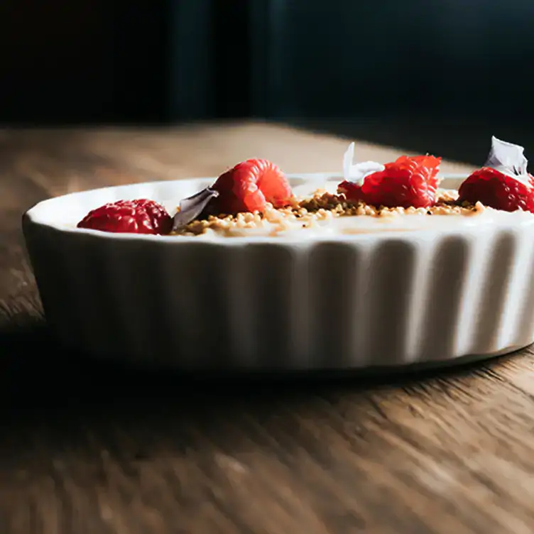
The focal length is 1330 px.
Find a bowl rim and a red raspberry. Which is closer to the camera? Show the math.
Bowl rim: pixel (96, 235), depth ~ 27.5 cm
Red raspberry: pixel (398, 184), depth ~ 31.0 cm
Compare the depths: 27.5 < 31.0
Closer to the camera: bowl rim
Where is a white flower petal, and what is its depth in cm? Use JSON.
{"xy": [508, 160], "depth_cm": 32.9}
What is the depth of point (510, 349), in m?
0.29
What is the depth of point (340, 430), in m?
0.26
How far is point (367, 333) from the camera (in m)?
0.27
